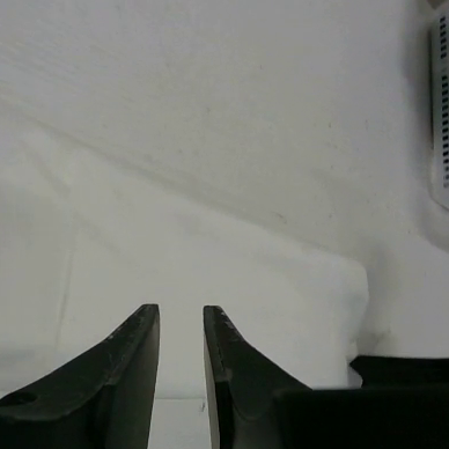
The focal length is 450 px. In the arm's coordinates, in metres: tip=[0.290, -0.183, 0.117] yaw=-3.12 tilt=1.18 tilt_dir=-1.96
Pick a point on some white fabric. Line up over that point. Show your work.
White fabric: pixel (76, 230)
Where the gripper would land: (38, 318)
Error right in the image ~ 0.019 m
Error up in the image ~ 0.047 m
Image right, in the arm's axes = (cos(yaw), sin(yaw)) = (cos(-3.12), sin(-3.12)) = (-1.000, -0.022)
Image up, in the arm's axes = (-sin(yaw), cos(yaw)) = (0.022, -1.000)
Move = error right * image right + error up * image up = 0.019 * (-1.000, -0.022) + 0.047 * (0.022, -1.000) = (-0.018, -0.047) m
Target = tip + move = (0.290, -0.183) + (-0.018, -0.047) = (0.272, -0.230) m
Length of the move = sqrt((-0.018)**2 + (-0.047)**2) = 0.050 m
Lined up to begin with (within 0.02 m)? 0.050 >= 0.02, so no
